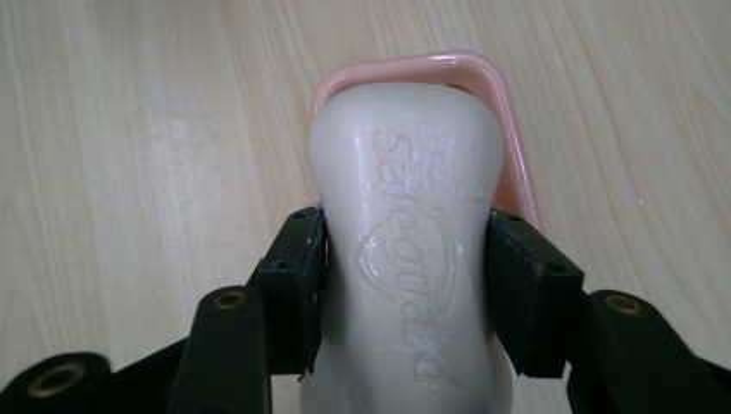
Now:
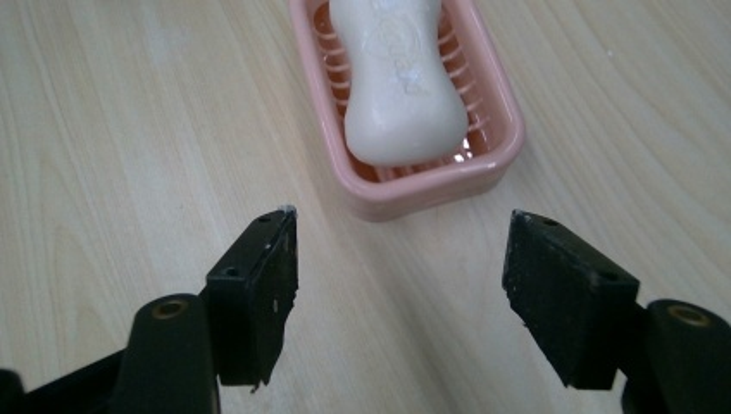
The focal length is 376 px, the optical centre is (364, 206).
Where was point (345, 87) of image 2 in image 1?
hidden
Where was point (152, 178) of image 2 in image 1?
[126, 252]
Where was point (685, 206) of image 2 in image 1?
hidden
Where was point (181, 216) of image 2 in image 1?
[151, 302]
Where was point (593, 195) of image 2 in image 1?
hidden
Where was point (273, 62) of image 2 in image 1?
[279, 141]
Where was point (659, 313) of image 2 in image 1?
on the gripper
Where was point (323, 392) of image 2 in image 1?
out of view
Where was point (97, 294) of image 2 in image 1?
hidden
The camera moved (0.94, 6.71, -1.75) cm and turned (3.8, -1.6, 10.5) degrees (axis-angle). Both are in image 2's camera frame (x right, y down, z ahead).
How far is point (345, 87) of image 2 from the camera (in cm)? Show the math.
Same point in image 1: hidden, so can't triangulate
Depth ≈ 16.6 cm
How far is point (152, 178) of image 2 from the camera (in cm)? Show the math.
Same point in image 1: (126, 252)
Lens distortion: small
With the camera's turn undone = (126, 252) rotated by (-3.8, 1.6, -10.5) degrees = (152, 318)
Shift in y = 318 - 178 = 140 px
Pixels from centre = 318 - 206 = 112 px
Depth = (focal length × move down - pixels from centre × move ahead) / shift = (376 × 6.71 - 112 × (-1.75)) / 140 = (2522.96 - (-196)) / 140 = 2718.96 / 140 = 19.4 cm
